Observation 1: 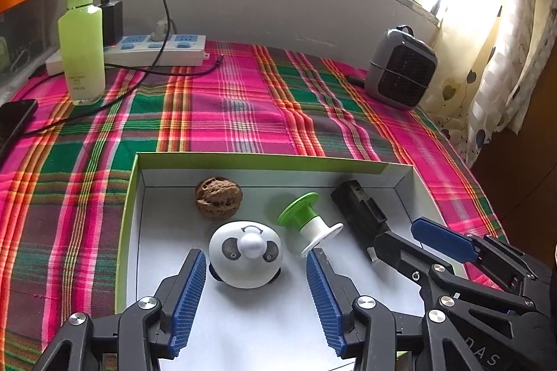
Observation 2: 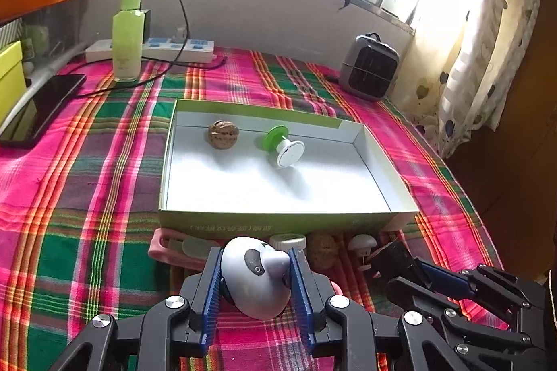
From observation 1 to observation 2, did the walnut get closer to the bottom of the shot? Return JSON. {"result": "no"}
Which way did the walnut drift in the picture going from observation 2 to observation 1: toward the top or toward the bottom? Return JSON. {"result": "toward the bottom"}
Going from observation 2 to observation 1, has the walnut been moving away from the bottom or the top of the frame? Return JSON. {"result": "the top"}
